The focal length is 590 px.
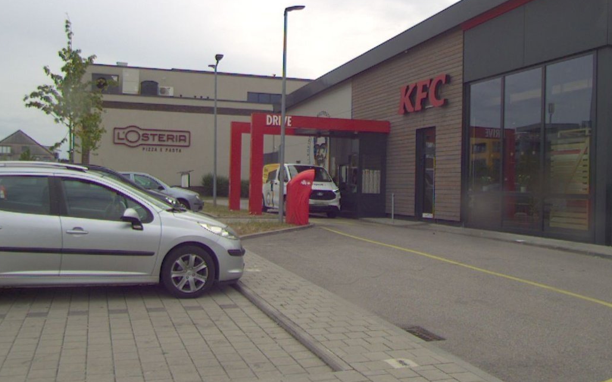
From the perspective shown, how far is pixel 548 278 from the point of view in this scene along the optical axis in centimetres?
855

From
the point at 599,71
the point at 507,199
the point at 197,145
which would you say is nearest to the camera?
the point at 599,71

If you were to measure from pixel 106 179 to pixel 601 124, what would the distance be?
1075 centimetres

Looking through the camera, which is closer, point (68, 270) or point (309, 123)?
point (68, 270)

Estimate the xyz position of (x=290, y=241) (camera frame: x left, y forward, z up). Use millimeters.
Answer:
(346, 12539, -1028)

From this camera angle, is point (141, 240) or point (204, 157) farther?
point (204, 157)

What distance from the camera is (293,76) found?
49.9 m

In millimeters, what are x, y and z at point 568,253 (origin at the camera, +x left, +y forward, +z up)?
(-4840, 11183, -1106)

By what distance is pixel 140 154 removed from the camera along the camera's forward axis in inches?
1655

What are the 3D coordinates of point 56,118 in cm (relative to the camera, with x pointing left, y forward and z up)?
(700, 1603, 197)

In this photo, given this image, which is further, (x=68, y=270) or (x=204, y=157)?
(x=204, y=157)

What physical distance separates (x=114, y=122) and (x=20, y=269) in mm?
37118

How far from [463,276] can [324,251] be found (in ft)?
9.50

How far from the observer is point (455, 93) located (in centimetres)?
1754

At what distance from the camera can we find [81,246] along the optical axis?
6402 millimetres

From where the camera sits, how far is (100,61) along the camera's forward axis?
4411 centimetres

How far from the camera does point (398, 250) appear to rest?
36.7 feet

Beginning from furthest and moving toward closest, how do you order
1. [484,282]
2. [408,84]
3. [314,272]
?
1. [408,84]
2. [314,272]
3. [484,282]

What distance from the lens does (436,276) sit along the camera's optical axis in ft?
28.2

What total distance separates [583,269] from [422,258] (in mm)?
2474

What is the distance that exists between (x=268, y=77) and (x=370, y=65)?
2709 cm

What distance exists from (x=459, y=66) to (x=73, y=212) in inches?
531

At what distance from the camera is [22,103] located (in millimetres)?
15540
